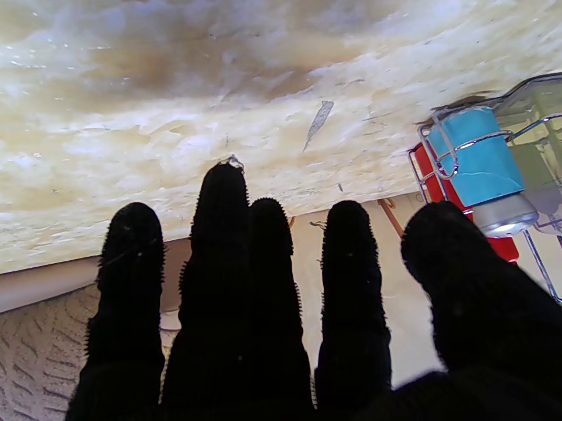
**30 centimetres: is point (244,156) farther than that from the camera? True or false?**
false

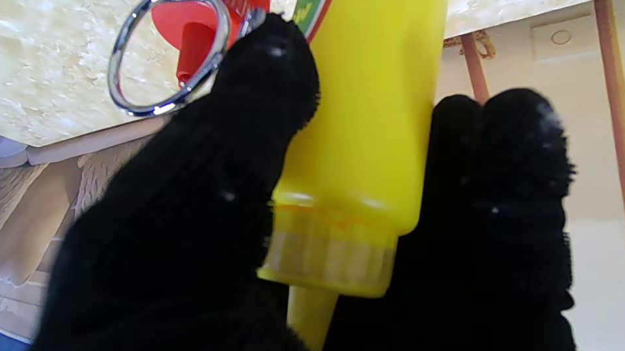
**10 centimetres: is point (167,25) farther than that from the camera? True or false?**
true

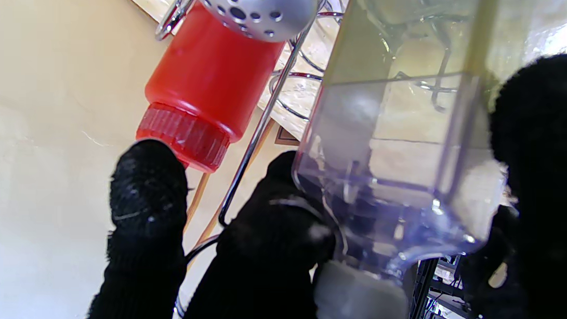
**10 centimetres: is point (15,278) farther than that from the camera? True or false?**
true

